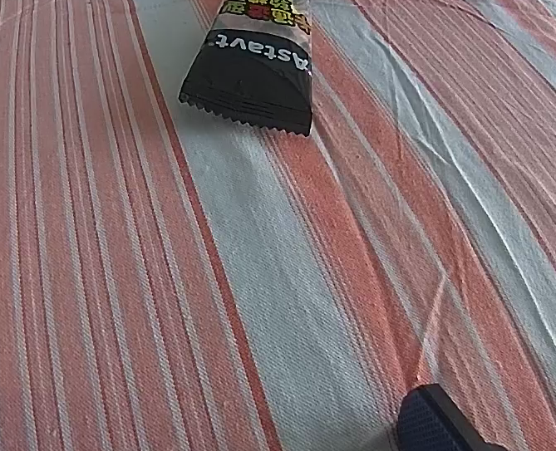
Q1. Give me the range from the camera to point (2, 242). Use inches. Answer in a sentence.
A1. The camera sees point (2, 242) at a depth of 5.0 in.

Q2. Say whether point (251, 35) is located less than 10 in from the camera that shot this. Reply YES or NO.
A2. YES

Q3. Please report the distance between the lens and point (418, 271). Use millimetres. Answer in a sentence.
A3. Relative to the camera, point (418, 271) sits at a depth of 144 mm.

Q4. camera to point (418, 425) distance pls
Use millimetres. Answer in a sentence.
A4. Point (418, 425) sits 104 mm from the camera.

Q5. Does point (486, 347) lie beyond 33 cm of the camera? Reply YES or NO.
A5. NO

